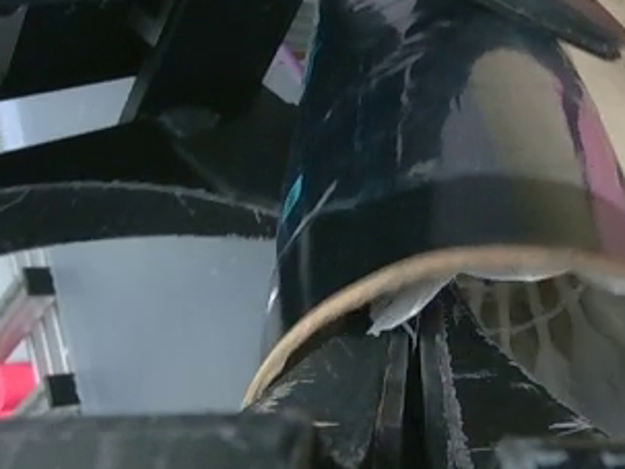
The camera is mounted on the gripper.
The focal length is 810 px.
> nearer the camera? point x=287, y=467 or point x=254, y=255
Point x=287, y=467
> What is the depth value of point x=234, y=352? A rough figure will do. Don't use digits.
Five hundred eighty-two millimetres
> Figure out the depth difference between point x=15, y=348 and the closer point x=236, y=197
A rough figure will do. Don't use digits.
Six hundred fifty-nine millimetres
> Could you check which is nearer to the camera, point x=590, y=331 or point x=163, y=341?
Point x=590, y=331
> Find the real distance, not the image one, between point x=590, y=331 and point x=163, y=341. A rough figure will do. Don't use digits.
Five hundred fifty-one millimetres
